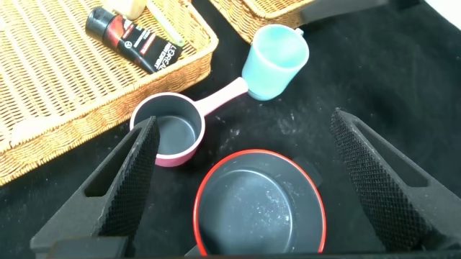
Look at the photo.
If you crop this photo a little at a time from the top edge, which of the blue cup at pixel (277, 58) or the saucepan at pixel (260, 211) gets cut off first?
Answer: the blue cup
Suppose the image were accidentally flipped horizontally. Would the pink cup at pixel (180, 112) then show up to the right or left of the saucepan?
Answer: right
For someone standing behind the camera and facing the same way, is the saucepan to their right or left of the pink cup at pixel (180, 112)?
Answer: right
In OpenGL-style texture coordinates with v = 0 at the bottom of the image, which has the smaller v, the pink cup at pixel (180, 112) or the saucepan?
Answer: the saucepan
